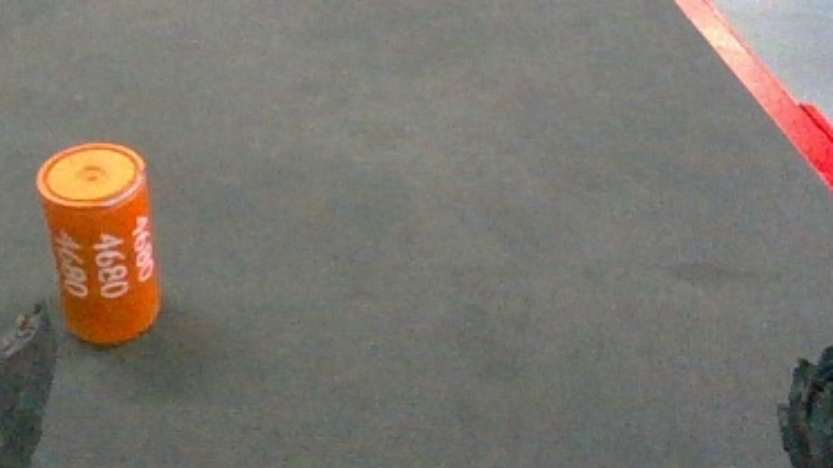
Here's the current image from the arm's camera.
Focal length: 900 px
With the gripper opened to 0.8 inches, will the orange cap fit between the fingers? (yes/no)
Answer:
No
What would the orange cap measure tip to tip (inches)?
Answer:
I'd put the orange cap at 3.5 inches.
